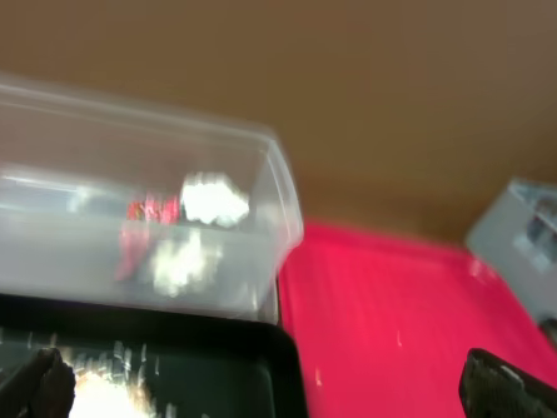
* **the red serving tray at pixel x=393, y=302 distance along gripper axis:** 287 mm
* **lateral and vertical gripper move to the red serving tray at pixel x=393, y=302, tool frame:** Right by 136 mm / down by 194 mm
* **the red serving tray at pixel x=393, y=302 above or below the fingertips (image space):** Above
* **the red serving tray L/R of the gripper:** Right
